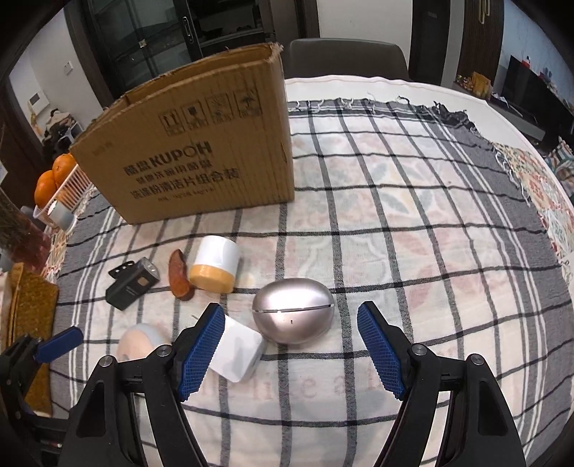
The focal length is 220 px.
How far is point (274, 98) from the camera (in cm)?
12.9
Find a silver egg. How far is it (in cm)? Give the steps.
Location: (293, 310)
Edges: (253, 311), (333, 311)
Apparent span = 333 - 253 = 80 px
Real span ≈ 6.1 cm
Depth = focal length × real span / apparent span = 220 × 6.1 / 80 = 16.8 cm
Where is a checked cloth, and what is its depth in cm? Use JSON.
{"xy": [407, 216], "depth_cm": 21.2}
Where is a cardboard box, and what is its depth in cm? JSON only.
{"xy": [200, 138], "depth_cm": 15.1}
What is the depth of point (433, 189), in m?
0.227
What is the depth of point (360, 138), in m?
0.287
